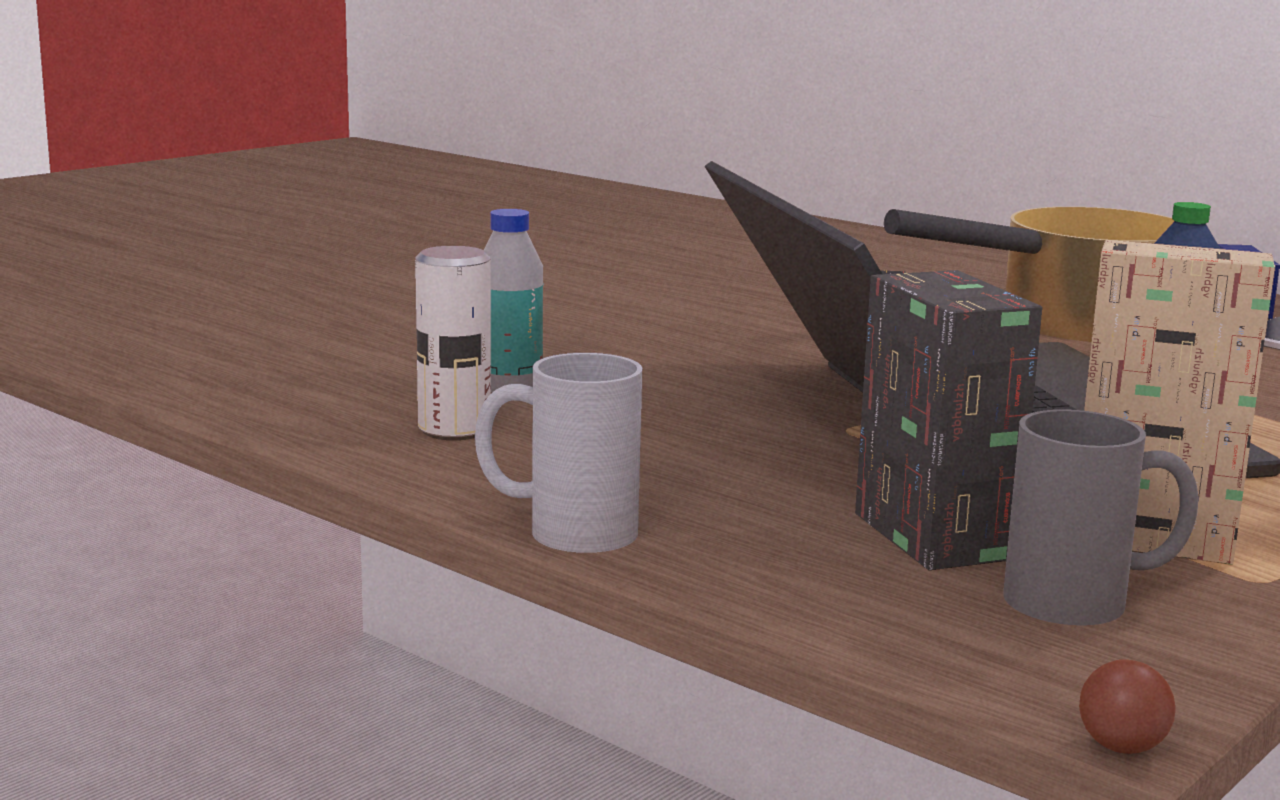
With the box seen at column 1183, row 376 set to zero depth, the bottle seen at column 514, row 299 sits at 305 mm.
The z-distance from the camera to the ball seen at column 1127, row 706 is 760 mm.
The distance from pixel column 1235, row 358 to the ball seen at column 1127, row 706 is 298 mm.
For pixel column 1235, row 358 versus pixel column 477, row 743, closer to the camera is pixel column 1235, row 358.
